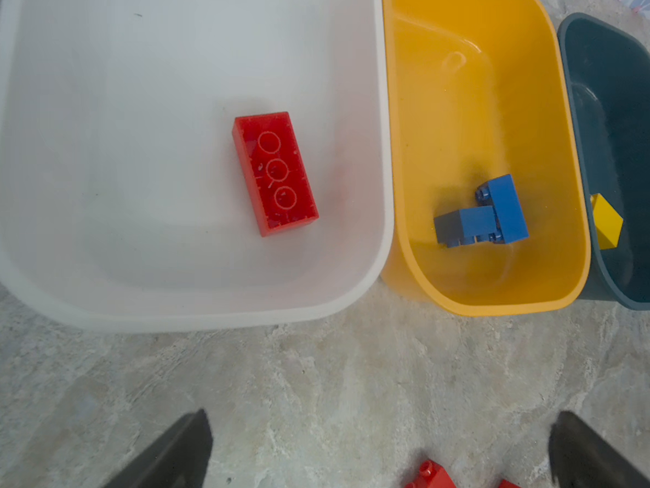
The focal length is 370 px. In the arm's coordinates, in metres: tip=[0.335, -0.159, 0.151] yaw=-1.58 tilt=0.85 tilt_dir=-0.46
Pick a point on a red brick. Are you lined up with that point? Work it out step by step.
Red brick: pixel (275, 172)
Where the gripper would land if lowered straight down: (268, 378)
Offset right in the image: about -0.010 m
Offset up in the image: about 0.108 m
Image right, in the arm's axes = (cos(yaw), sin(yaw)) = (cos(-1.58), sin(-1.58)) = (-0.009, -1.000)
Image up, in the arm's axes = (-sin(yaw), cos(yaw)) = (1.000, -0.009)
Move = offset right * image right + offset up * image up = -0.010 * (-0.009, -1.000) + 0.108 * (1.000, -0.009) = (0.108, 0.009) m
Target = tip + move = (0.335, -0.159) + (0.108, 0.009) = (0.443, -0.150) m
Distance to move = sqrt(0.108^2 + 0.009^2) = 0.108 m
Lined up (within 0.02 m)? 0.108 >= 0.02, so no
